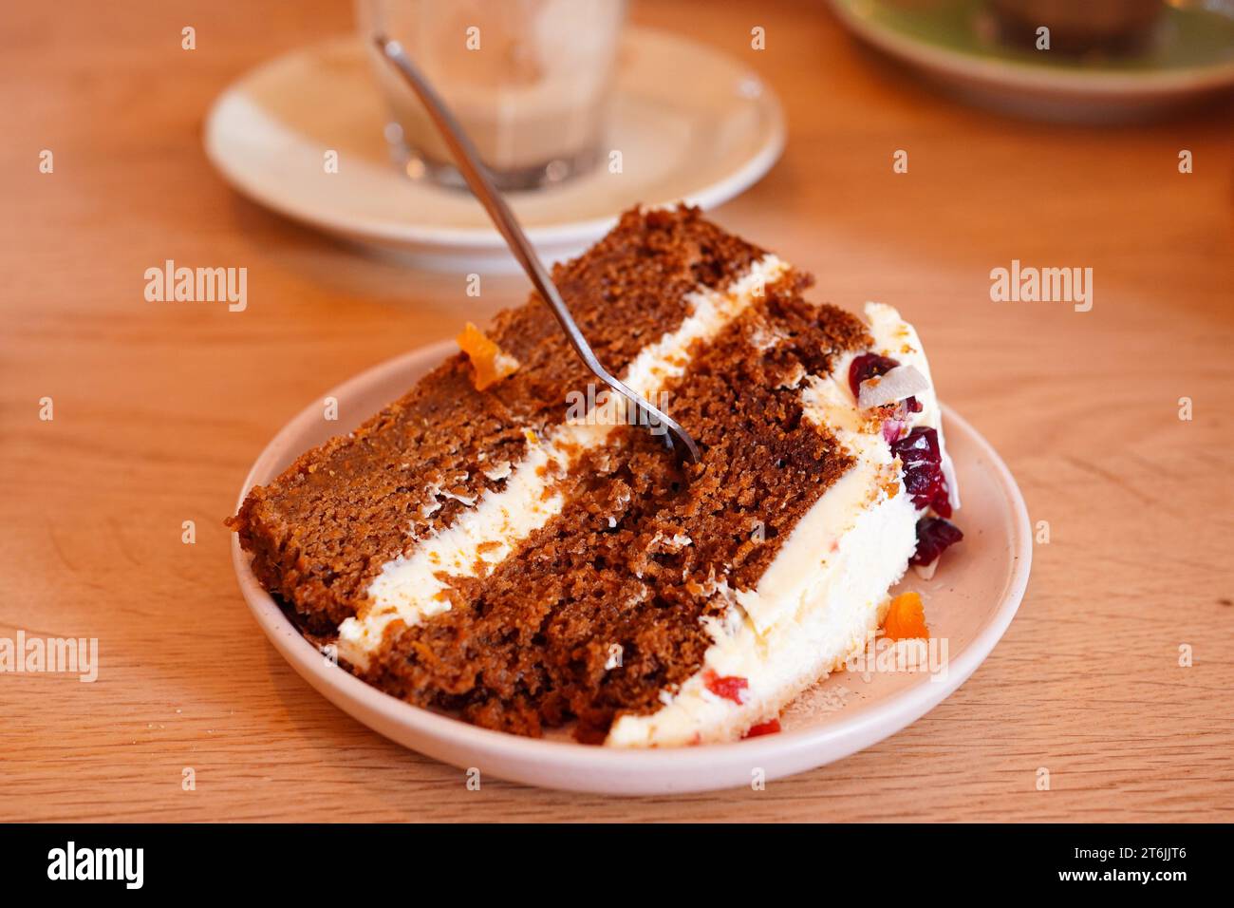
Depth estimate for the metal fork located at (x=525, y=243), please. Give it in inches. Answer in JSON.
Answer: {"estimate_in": 16.0}
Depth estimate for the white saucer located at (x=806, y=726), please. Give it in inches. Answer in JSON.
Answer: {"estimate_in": 14.2}
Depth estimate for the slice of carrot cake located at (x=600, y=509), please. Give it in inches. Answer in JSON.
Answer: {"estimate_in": 15.6}
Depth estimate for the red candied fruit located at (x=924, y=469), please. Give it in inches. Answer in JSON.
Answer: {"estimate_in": 15.9}
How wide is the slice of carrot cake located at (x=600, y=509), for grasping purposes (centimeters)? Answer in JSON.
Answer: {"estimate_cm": 10.4}
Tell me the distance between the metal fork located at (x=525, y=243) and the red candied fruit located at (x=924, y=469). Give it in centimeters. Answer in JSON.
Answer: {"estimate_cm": 9.9}
